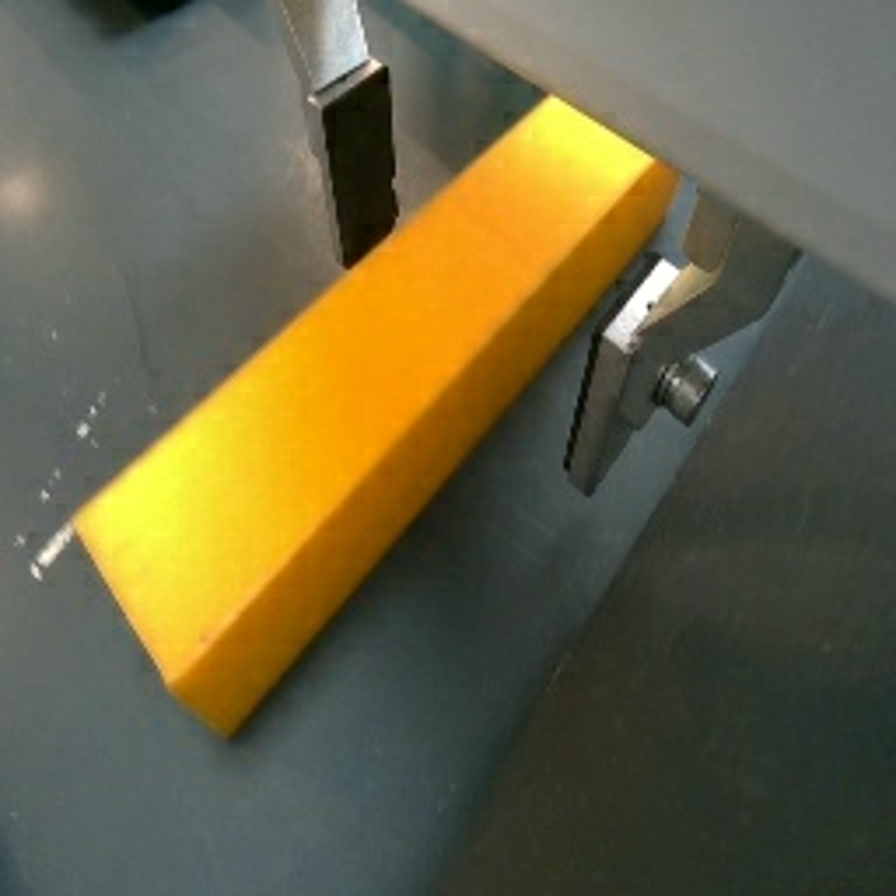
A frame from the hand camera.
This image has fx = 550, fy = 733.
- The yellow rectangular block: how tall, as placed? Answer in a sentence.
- I'd say 0.038 meters.
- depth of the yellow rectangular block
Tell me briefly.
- 0.112 meters or so.
